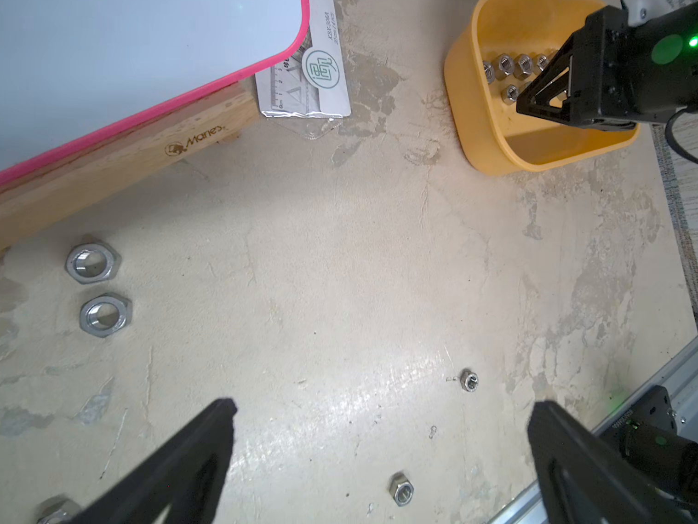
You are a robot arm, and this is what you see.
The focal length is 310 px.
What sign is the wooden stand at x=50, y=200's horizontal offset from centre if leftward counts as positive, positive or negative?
positive
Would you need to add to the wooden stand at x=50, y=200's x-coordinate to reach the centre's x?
yes
